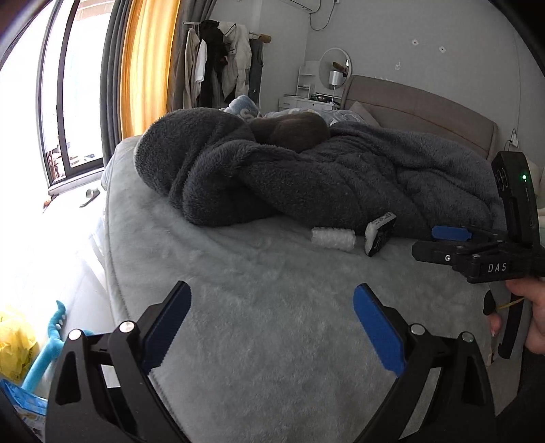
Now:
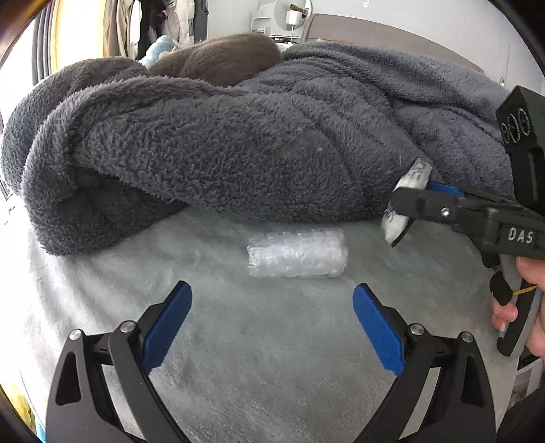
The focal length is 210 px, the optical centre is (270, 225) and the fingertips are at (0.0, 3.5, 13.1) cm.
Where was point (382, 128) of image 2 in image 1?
[381, 185]
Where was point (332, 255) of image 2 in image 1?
[348, 237]
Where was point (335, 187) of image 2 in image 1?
[352, 212]
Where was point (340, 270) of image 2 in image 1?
[351, 246]
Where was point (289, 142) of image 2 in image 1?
[333, 189]
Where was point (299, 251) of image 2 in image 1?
[334, 234]
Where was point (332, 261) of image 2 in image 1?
[348, 241]
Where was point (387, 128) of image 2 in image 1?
[384, 185]
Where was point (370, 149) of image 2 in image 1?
[372, 195]
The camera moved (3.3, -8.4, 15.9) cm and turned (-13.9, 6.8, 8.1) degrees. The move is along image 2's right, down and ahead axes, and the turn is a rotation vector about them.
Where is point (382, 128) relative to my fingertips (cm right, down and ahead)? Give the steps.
Same point in image 1: (381, 185)
Lens distortion: noticeable, but triangulation still works here
Without the rotation = (381, 185) rotated by (13.9, -6.8, -8.1) degrees = (348, 118)
Parallax in x = 348 − 382 = -34 px
Pixels from centre = 348 − 270 = 78 px
Depth = (focal length × move right − pixels from centre × move ahead) ÷ parallax = (210 × 3.3 − 78 × 15.9) ÷ (-34) = (693 − 1240.2) ÷ (-34) = -547.2 ÷ (-34) = 16.1 cm
Right of the camera ≈ 10.4 cm
Down from the camera ≈ -9.1 cm
Offset = (right, down, depth) − fingertips = (10.4, -9.1, 16.1) − (0.0, 3.5, 13.1) = (10.4, -12.6, 3.0) cm
Between the fingers? no
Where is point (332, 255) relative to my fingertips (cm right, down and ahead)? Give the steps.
Same point in image 1: (348, 237)
Lens distortion: small
Without the rotation = (348, 237) rotated by (13.9, -6.8, -8.1) degrees = (319, 177)
Parallax in y = 177 − 255 = -78 px
Pixels from centre = 177 − 225 = -48 px
Depth = (focal length × move down − pixels from centre × move ahead) ÷ parallax = (210 × (-8.4) − (-48) × 15.9) ÷ (-78) = (-1764 − (-763.2)) ÷ (-78) = -1000.8 ÷ (-78) = 12.8 cm
Right of the camera = (x − centre x) × depth ÷ focal length = (332 − 270) × 12.8 ÷ 210 = 3.8 cm
Down from the camera = (y − centre y) × depth ÷ focal length = (255 − 225) × 12.8 ÷ 210 = 1.8 cm
Offset = (right, down, depth) − fingertips = (3.8, 1.8, 12.8) − (0.0, 3.5, 13.1) = (3.8, -1.7, -0.3) cm
Between the fingers? maybe
